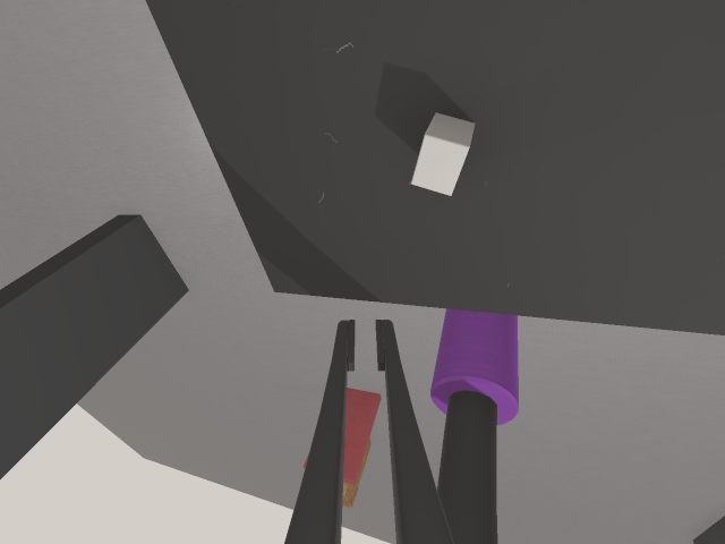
**Question:** So how far away from us is the block @ column 443, row 153 in this picture?
**Answer:** 19 cm

**Question:** Can you tell how far the point at column 27, row 370 is from the camera?
**Answer:** 116 cm

**Question:** How far apart, point to point, are the point at column 27, row 370 and the point at column 161, row 311?
**Answer:** 51 cm

